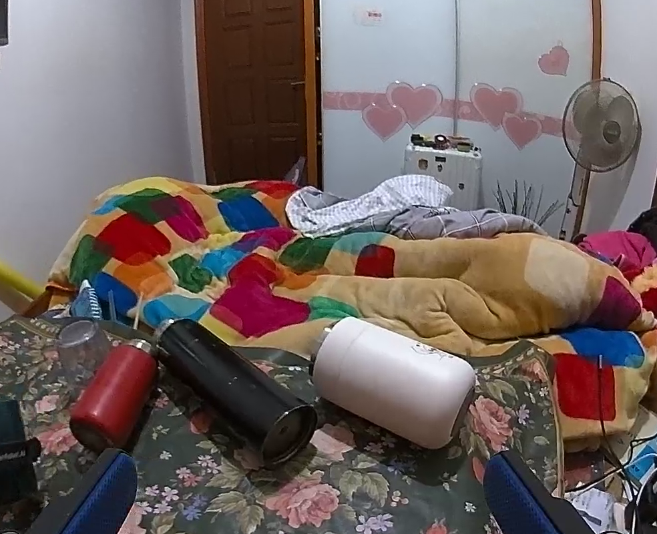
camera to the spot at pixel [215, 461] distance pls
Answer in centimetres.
About 32.7 cm

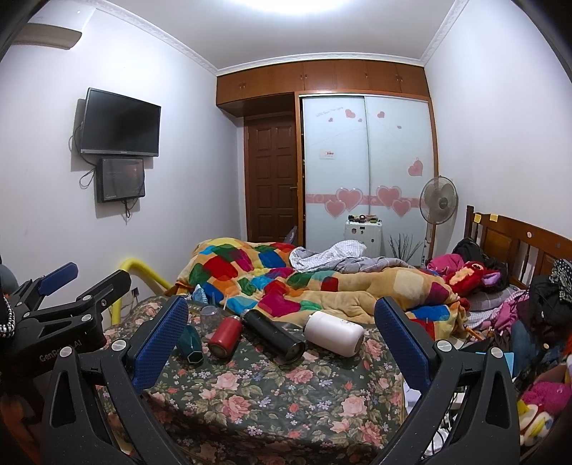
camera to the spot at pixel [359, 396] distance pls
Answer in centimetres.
About 33.9 cm

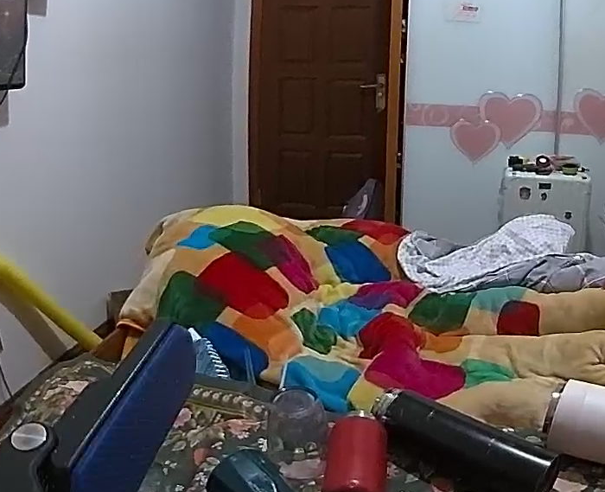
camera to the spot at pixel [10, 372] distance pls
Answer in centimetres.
About 143.9 cm

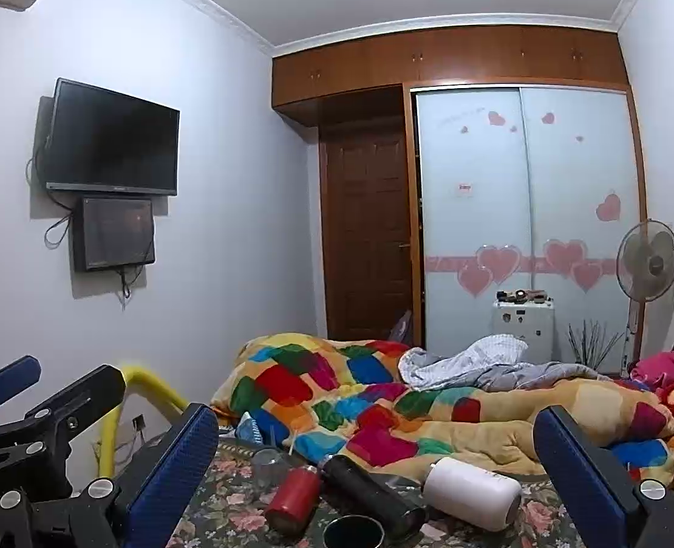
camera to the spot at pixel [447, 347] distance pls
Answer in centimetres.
About 234.4 cm

